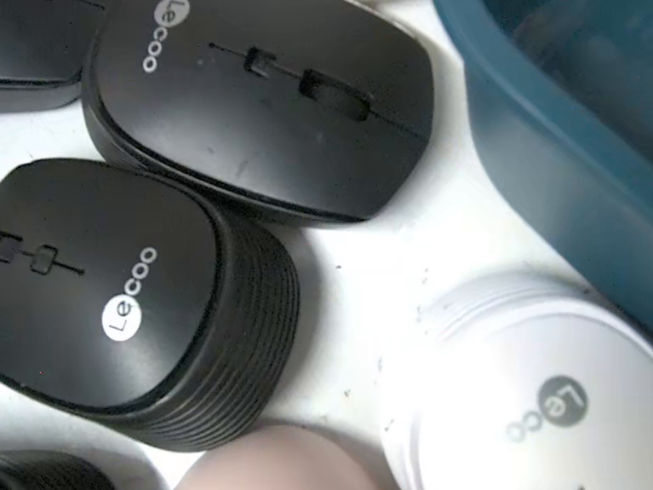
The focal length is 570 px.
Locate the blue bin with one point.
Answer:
(640, 250)

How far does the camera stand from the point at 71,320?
0.430 ft

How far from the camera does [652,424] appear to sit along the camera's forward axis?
4.01 inches

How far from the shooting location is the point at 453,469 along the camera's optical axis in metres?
0.105

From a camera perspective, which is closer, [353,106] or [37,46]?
[353,106]

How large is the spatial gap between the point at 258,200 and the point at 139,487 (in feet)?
0.249

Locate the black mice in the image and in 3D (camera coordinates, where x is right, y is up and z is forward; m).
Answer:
(257, 90), at (-0.016, 0.033, 0.143)

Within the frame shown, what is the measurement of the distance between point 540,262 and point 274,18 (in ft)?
0.284

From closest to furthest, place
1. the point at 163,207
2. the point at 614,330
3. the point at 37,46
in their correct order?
1. the point at 614,330
2. the point at 163,207
3. the point at 37,46

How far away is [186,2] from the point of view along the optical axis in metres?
0.152

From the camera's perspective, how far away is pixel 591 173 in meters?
0.081

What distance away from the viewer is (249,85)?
0.469 ft

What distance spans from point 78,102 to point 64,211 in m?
0.059

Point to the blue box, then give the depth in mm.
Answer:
(598,158), 79 mm

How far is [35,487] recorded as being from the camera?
128mm

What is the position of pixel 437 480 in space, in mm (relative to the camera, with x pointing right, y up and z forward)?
(22, -43, 106)

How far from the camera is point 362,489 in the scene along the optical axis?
11.7 centimetres

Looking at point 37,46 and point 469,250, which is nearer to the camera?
point 469,250

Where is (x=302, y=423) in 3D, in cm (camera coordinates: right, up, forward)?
(-0.6, -4.3, 14.2)

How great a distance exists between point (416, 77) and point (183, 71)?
57 mm
